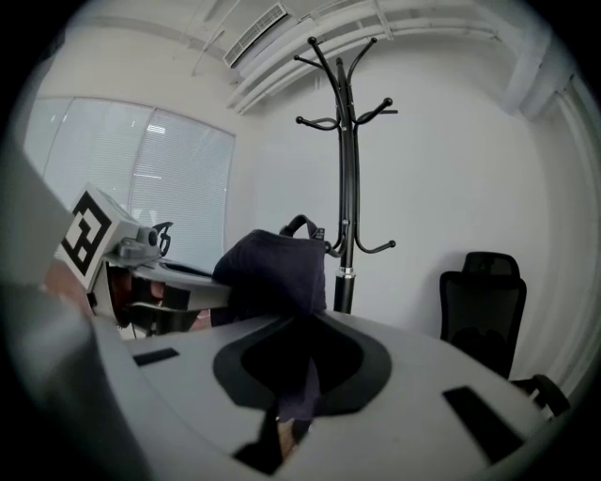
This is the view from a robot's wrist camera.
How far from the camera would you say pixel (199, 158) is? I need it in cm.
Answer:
around 131.1cm
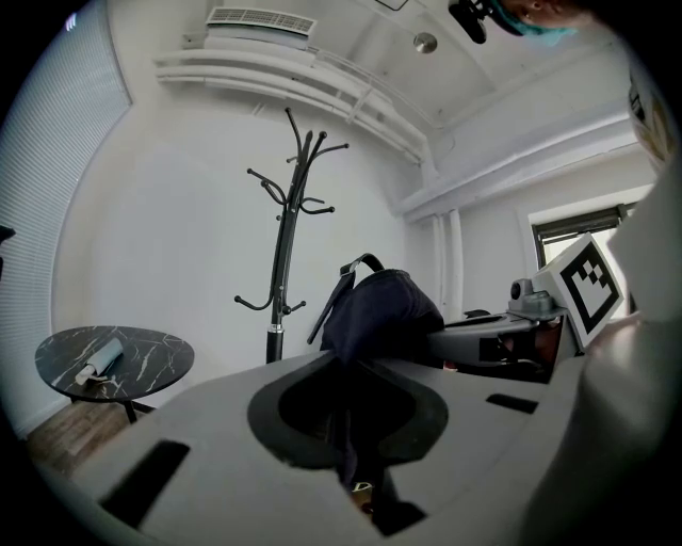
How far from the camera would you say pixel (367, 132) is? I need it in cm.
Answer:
around 161.3cm
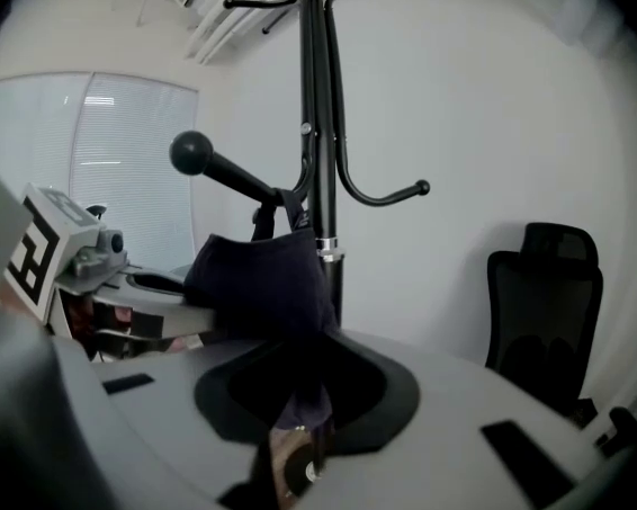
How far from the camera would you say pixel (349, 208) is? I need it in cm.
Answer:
around 82.2cm
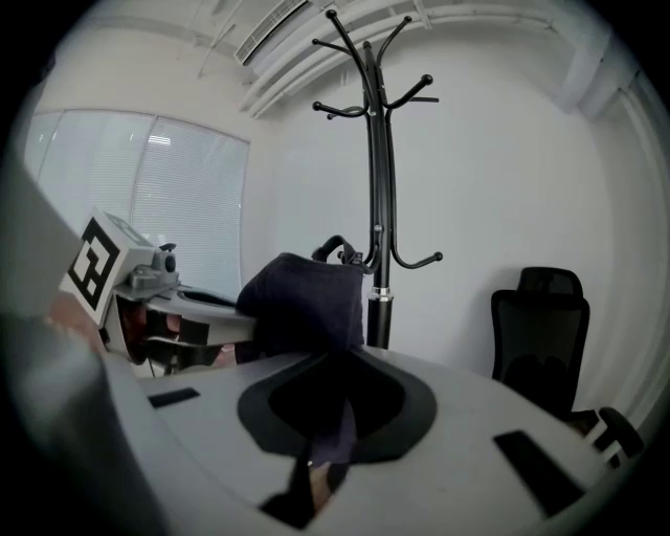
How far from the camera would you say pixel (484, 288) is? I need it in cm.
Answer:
around 62.2cm
